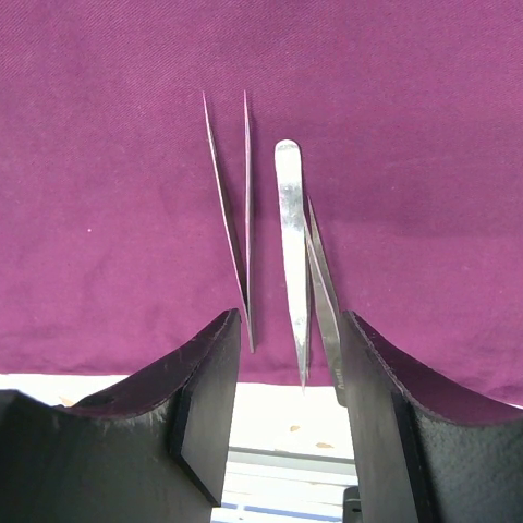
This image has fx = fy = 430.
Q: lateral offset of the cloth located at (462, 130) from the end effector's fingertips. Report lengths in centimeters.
Right by 6.3 cm

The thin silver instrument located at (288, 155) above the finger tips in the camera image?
Yes

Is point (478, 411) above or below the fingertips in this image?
Below

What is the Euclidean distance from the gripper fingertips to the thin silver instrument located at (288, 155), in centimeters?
6.5 cm

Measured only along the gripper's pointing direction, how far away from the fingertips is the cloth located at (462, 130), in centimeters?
5.5 cm

